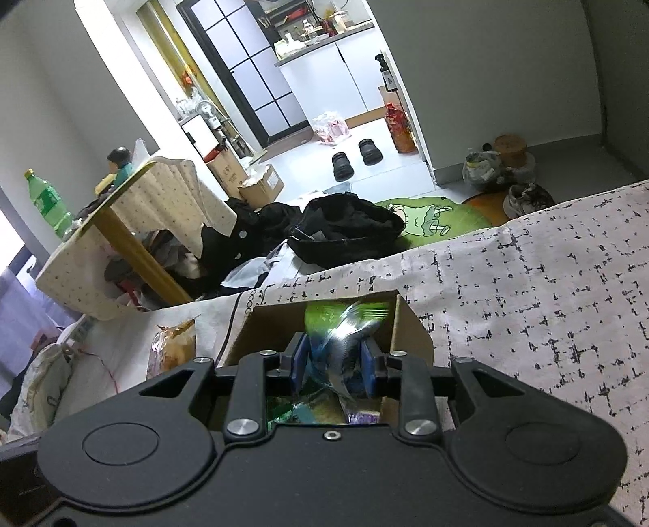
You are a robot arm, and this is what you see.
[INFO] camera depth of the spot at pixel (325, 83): 207 cm
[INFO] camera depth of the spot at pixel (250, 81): 252 cm
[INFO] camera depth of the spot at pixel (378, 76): 198 cm
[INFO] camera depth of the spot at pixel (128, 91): 106 cm
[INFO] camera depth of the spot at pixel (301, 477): 4 cm
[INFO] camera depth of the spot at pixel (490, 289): 29 cm
